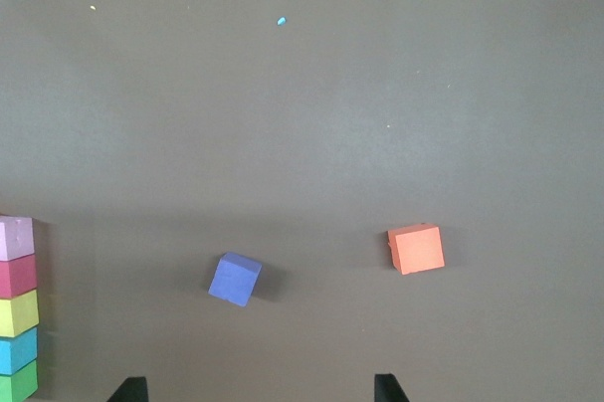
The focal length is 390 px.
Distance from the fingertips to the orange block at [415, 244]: 17.1 inches.
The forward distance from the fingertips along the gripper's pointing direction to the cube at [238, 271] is 16.3 inches.
